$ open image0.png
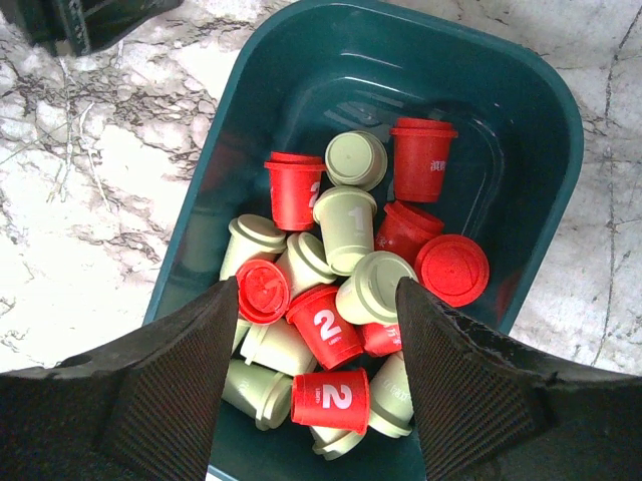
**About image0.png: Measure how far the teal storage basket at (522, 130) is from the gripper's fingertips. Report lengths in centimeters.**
14.4 centimetres

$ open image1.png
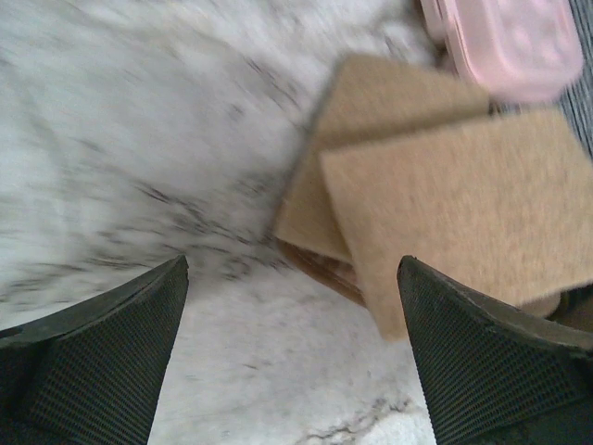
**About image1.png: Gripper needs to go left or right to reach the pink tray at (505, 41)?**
right

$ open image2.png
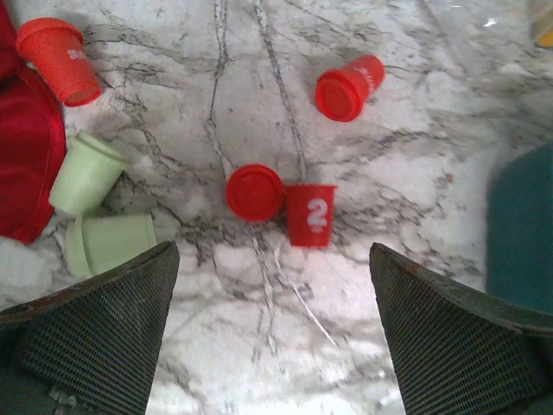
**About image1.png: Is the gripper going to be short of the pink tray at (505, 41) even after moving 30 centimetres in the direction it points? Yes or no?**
no

